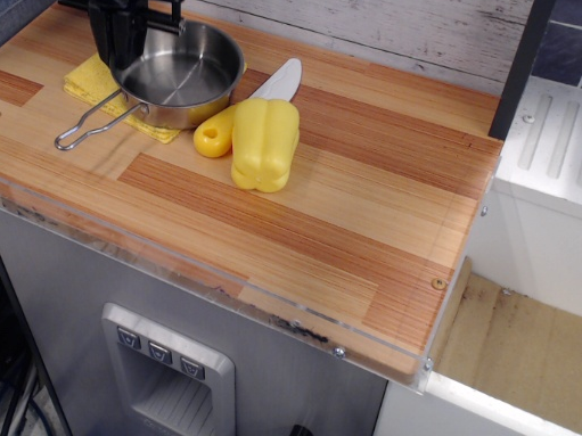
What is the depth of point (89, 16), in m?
0.494
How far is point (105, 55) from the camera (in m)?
0.513
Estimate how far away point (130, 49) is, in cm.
49.9
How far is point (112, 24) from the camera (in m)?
0.514
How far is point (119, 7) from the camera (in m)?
0.491
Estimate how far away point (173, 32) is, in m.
0.485
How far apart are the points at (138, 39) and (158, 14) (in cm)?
3.9
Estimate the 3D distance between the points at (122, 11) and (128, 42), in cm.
2.3
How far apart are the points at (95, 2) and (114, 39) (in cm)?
3.8
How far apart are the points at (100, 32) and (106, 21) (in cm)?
0.9
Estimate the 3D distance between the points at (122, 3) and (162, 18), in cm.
3.5
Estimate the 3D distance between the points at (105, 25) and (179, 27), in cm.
5.7
